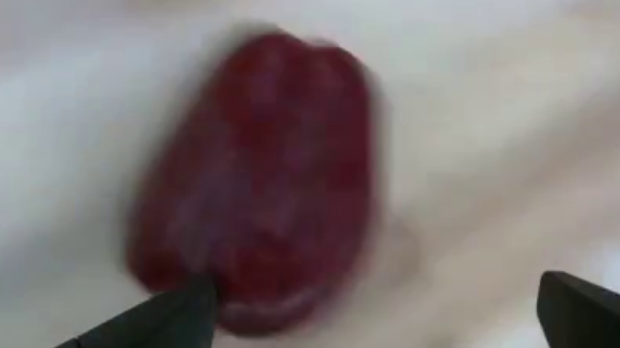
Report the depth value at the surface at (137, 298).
Around 168 mm

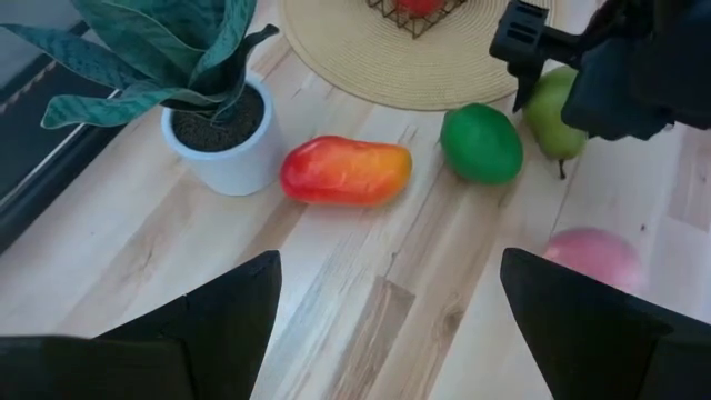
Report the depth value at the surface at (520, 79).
Around 325 mm

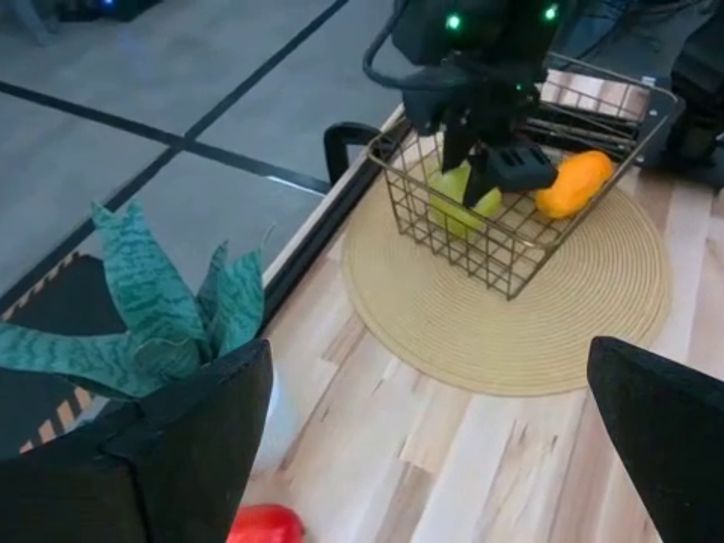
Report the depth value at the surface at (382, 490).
Around 417 mm

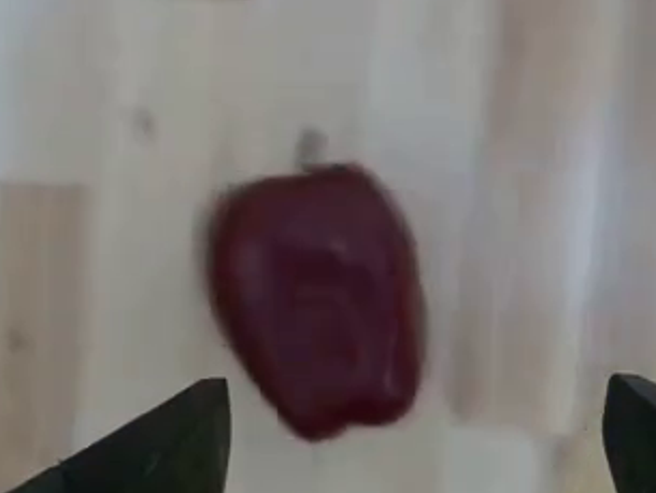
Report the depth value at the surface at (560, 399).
Around 246 mm

